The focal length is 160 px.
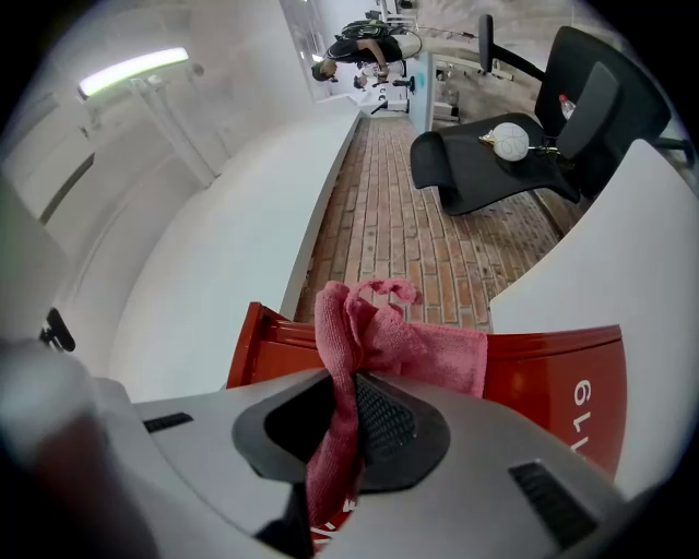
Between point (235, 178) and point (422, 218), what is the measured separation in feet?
4.87

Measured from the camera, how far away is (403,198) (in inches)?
31.10

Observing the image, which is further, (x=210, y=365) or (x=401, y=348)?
(x=210, y=365)

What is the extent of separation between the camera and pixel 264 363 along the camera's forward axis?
13.0cm

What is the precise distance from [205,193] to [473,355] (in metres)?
2.01

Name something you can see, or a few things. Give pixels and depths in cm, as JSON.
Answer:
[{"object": "cloth", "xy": [383, 339], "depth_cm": 10.5}]

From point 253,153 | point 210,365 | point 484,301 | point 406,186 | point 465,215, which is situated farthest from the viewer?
point 253,153

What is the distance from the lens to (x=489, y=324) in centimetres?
45.1

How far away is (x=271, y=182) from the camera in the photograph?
0.86m

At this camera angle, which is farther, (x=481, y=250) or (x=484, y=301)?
(x=481, y=250)

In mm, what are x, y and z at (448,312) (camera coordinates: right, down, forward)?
(351, 83, 502)

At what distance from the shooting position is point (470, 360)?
0.11 meters

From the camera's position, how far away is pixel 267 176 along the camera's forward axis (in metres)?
0.93

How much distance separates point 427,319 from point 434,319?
0.88 inches

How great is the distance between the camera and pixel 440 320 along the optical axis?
497 mm

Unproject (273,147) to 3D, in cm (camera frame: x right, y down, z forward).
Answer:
(-71.4, -140.9, 127.3)

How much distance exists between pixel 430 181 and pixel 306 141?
4.187ft

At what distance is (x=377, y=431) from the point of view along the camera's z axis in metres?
0.07
